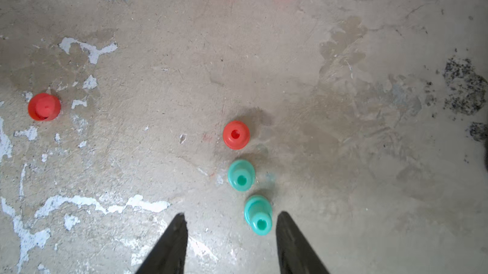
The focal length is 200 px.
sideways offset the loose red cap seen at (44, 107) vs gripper Left: 0.190 m
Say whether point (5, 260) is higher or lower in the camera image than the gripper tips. Lower
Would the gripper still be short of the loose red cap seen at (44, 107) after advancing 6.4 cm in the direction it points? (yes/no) Yes
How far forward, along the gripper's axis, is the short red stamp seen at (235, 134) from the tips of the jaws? 0.087 m
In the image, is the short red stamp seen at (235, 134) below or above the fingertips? Above
